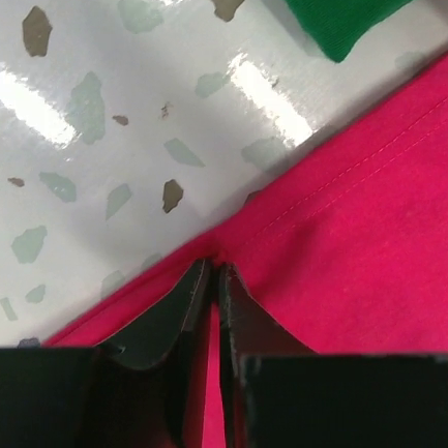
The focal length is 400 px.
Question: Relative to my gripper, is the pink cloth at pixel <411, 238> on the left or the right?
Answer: right

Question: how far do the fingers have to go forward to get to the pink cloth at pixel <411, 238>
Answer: about 0.014 m

